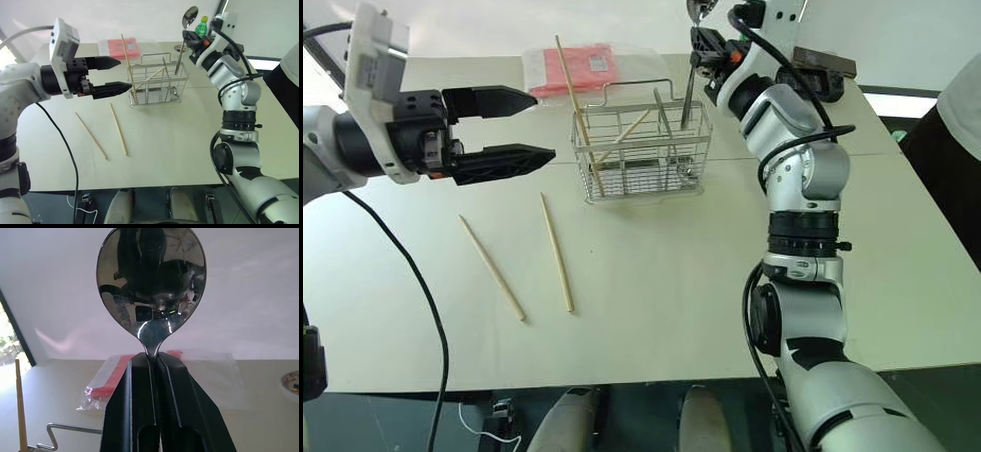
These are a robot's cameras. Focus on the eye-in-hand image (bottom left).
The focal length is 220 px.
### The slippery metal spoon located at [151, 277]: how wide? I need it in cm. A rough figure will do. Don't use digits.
Five centimetres

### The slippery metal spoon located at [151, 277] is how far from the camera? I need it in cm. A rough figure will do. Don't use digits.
Ten centimetres

